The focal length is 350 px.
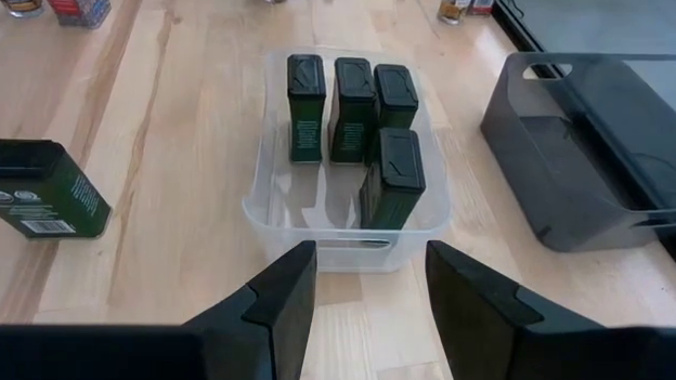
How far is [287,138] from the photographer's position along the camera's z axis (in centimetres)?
36.6

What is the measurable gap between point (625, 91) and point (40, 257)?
1.835ft

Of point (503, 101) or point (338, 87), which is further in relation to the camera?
point (503, 101)

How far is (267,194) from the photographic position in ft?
1.057

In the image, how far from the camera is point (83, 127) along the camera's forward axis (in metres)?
0.346

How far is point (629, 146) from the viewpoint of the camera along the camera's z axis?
0.369 metres

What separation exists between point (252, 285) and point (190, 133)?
1.055 feet

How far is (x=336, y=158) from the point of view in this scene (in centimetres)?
33.9

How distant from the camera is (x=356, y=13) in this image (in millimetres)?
532

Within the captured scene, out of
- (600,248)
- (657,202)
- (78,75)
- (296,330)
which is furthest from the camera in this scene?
(78,75)

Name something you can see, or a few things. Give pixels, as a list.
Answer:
- clear tray (273, 202)

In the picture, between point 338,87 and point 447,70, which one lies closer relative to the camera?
point 338,87

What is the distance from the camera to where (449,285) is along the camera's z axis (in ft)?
0.284

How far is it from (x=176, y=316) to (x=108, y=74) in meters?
0.304

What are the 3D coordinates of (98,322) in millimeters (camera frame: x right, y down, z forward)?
(-169, 93, 243)

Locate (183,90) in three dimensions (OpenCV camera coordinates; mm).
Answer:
(-174, -112, 392)

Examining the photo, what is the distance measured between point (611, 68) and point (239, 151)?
1.314ft

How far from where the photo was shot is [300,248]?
9.7 centimetres
